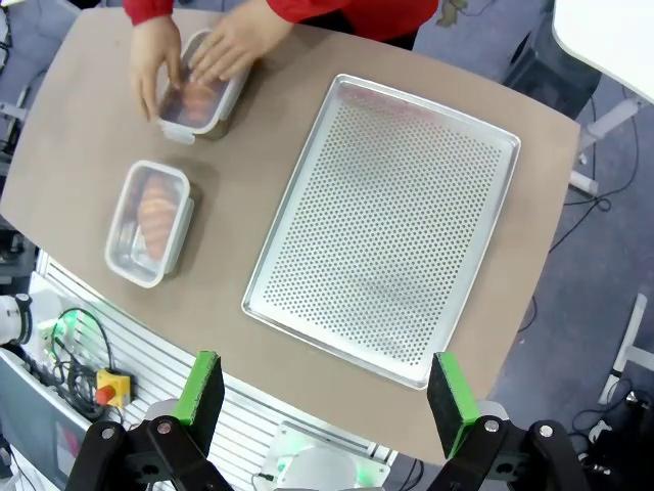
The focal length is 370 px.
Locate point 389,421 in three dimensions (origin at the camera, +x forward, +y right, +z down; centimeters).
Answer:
(52.7, 9.5, 26.0)

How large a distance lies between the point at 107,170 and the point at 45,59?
2.548 m

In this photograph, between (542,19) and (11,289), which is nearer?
(542,19)

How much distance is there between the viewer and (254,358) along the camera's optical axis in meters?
0.566

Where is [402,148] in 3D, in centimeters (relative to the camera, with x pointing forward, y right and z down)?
(53.6, 11.1, -15.6)

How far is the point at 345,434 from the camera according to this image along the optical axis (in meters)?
0.672

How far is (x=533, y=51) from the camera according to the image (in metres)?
0.934

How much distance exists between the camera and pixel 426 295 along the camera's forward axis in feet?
1.712

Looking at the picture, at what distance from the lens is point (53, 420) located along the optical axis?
74.3 centimetres

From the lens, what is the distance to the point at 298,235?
558mm

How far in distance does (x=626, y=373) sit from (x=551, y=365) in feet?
1.443

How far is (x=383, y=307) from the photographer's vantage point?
53.3 cm

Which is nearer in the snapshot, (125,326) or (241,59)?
(241,59)

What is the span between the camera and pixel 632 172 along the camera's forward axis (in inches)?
48.86

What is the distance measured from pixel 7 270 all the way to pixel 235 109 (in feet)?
6.083

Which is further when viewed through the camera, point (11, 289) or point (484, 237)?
point (11, 289)

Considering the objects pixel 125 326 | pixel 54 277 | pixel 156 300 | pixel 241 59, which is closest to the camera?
pixel 241 59

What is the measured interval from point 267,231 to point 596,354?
1.499 metres

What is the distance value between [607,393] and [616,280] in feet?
1.637

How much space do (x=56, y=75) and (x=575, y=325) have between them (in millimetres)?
1980

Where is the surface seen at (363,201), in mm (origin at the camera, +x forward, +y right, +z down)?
(543, 52, -77)

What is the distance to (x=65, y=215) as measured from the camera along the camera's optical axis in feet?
2.140

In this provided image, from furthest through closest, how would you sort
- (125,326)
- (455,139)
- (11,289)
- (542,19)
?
(11,289) → (542,19) → (125,326) → (455,139)
